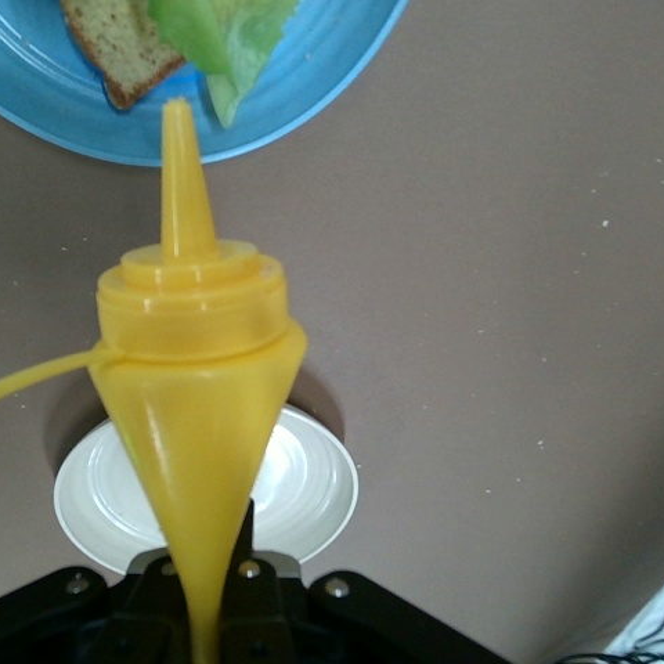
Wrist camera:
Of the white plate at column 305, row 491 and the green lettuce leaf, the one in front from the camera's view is the green lettuce leaf.
